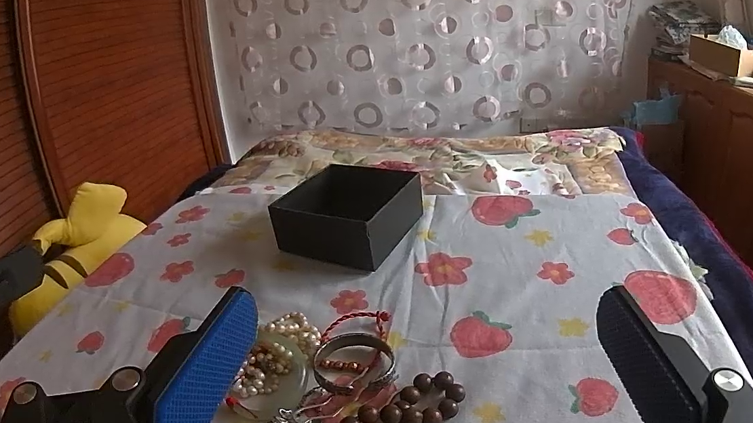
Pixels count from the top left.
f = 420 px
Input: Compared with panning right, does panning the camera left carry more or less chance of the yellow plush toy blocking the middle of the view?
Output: more
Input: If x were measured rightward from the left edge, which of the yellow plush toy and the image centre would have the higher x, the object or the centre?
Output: the centre
